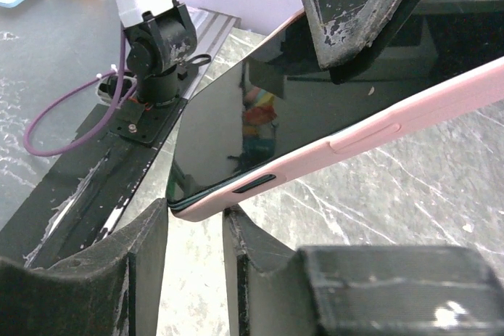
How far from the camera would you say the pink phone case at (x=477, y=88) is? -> Roughly 6.9 cm.
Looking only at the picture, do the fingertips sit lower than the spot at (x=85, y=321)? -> No.
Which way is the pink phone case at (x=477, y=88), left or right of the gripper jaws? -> right
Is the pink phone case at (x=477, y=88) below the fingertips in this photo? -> No.
